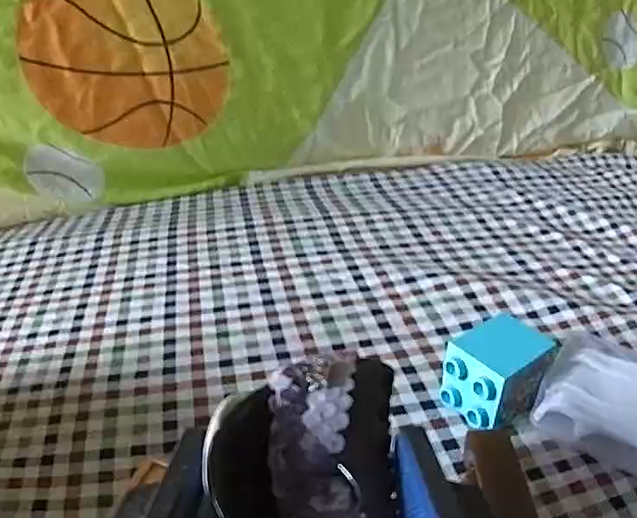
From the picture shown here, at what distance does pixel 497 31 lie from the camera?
42.4 cm

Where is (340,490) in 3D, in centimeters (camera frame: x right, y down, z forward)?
(0.5, 4.8, 10.2)

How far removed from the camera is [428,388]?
228mm

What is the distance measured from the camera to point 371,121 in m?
0.441

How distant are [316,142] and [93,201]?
7.61 inches

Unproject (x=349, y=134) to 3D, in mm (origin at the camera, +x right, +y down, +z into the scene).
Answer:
(27, -107, 440)

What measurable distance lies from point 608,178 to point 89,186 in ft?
1.525

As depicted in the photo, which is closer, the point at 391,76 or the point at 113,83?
the point at 113,83

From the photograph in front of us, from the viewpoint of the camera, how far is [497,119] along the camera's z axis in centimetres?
46.6

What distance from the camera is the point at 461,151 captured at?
0.479 metres

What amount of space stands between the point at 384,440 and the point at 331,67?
0.348m

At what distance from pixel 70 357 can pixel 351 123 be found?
0.963 feet

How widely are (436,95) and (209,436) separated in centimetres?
40.4

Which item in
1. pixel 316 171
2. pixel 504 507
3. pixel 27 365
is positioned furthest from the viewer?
pixel 316 171

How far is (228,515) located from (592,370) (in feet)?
0.572

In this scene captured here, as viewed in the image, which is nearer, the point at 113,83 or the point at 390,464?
the point at 390,464

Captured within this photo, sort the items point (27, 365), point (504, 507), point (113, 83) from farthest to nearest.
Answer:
point (113, 83), point (27, 365), point (504, 507)

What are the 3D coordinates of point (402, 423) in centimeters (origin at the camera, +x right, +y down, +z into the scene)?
(3.5, 6.8, 20.9)

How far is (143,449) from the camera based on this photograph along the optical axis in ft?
0.643

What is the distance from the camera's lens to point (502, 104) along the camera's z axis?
1.511 feet

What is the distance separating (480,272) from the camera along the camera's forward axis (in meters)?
0.313

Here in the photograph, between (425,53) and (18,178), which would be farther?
(425,53)

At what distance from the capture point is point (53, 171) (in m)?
0.382
